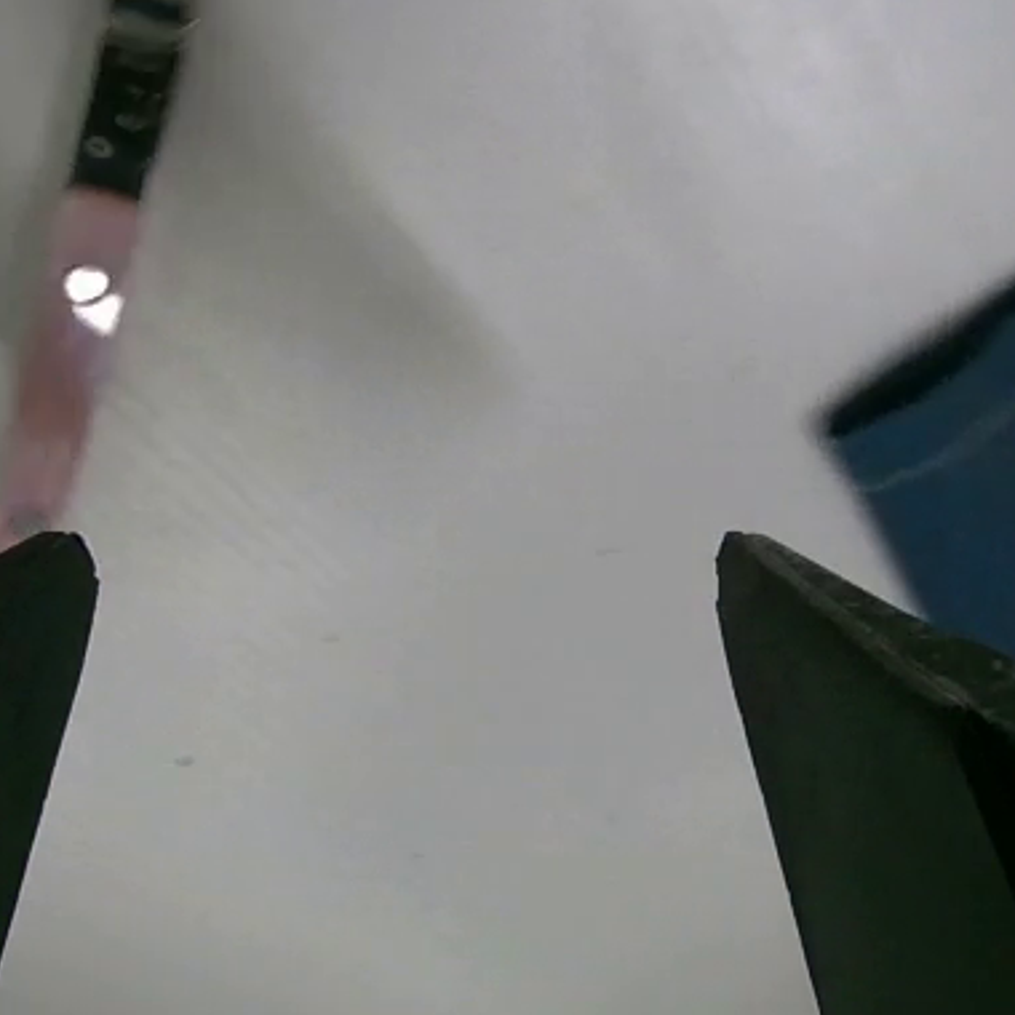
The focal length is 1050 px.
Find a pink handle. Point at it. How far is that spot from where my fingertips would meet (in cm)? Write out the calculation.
Where the fingertips would meet: at (401, 553), depth ≈ 14.9 cm
Pink handle: at (94, 236), depth ≈ 14.8 cm
Forward = object depth − fingertip depth = 14.8 − 14.9 = -0.1 cm
Right of the fingertips ≈ -4.4 cm
Down from the fingertips ≈ -4.5 cm
Straight-line distance = √(forward² + right² + down²) = √((-0.1)² + (-4.4)² + (-4.5)²) = 6.3 cm
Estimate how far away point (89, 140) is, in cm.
14.0
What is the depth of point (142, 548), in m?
0.187
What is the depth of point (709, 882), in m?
0.295
